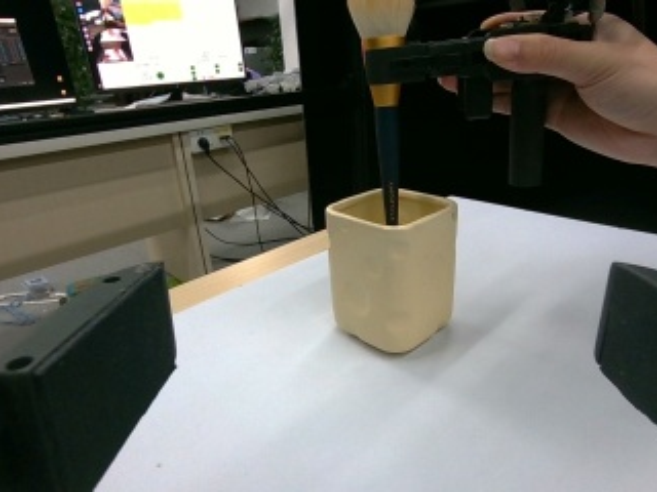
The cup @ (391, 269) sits 31 cm from the camera.
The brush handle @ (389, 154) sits 32 cm from the camera.
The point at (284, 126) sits 174 cm from the camera.
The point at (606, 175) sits 102 cm from the camera.
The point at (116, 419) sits 7 cm from the camera.
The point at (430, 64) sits 28 cm from the camera.
